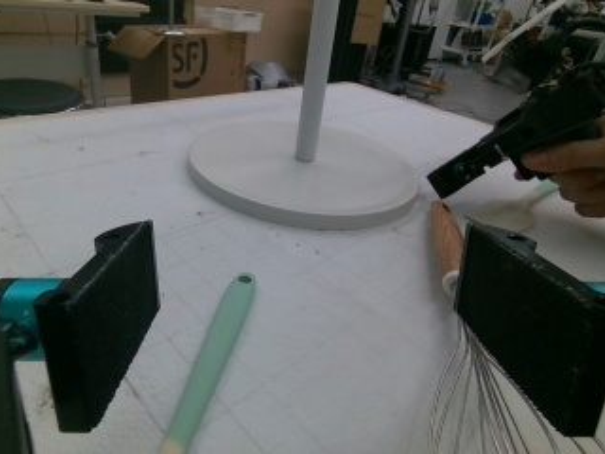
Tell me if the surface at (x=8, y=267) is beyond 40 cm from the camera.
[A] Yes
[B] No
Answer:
B
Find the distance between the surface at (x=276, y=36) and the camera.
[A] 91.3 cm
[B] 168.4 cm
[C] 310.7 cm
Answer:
C
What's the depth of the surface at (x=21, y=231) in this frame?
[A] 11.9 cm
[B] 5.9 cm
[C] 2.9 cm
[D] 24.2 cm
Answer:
D
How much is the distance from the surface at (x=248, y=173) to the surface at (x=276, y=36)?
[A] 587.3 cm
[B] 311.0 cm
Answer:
B
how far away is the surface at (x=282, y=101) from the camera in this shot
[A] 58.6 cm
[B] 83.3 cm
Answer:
A
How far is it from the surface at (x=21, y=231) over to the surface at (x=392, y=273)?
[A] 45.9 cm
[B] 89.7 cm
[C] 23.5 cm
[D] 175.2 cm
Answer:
C
